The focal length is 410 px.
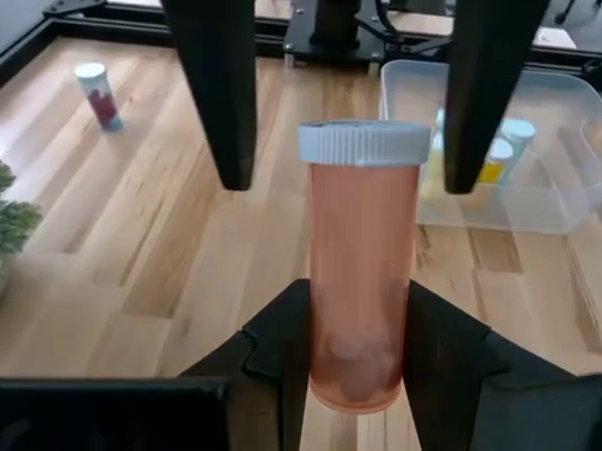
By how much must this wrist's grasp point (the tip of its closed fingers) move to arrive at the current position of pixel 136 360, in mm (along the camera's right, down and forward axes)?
(-124, 69, 162)

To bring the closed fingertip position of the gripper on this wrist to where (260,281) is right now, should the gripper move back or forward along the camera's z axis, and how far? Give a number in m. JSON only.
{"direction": "forward", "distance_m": 0.203}

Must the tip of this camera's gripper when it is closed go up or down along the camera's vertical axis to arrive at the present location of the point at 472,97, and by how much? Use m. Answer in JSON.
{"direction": "up", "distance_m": 0.049}

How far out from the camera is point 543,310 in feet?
0.982

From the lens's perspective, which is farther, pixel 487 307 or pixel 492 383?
pixel 487 307

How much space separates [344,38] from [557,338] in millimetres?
406

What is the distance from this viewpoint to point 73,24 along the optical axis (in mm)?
536

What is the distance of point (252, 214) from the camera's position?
1.164 feet

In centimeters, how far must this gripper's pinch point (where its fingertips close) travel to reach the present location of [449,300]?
22.2

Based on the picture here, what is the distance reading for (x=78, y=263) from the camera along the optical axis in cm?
31.8

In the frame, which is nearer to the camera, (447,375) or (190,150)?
(447,375)

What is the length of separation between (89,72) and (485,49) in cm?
39.2

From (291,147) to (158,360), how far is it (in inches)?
9.32

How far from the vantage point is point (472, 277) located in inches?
12.50

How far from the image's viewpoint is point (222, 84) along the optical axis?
0.297 ft

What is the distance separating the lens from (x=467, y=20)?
0.087 metres

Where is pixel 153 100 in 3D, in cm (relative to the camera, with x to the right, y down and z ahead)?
(-16.4, -13.9, 46.1)

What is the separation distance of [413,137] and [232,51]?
0.043m

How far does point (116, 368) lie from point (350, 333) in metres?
0.232

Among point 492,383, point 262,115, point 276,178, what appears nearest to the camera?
point 492,383

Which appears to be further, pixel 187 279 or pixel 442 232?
pixel 442 232

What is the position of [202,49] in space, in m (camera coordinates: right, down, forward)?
(-0.021, -0.037, 0.087)

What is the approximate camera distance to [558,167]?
1.328 ft

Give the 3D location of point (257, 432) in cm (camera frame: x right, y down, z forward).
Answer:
(-0.5, 2.2, 4.3)

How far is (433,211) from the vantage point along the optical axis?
34.3 centimetres

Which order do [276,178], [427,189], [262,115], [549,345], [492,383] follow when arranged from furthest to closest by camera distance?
[262,115]
[276,178]
[427,189]
[549,345]
[492,383]

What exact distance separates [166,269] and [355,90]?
12.16 inches
